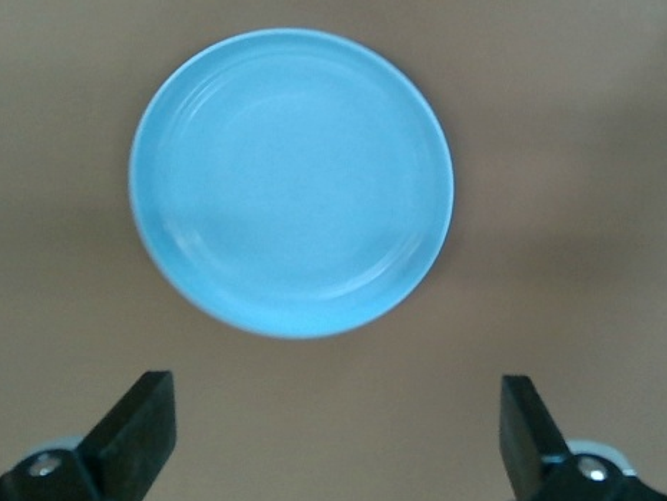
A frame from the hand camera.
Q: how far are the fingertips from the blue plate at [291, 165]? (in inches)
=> Approximately 8.2 in.
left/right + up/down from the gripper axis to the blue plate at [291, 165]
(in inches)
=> 1.7 in to the left, 2.0 in up.
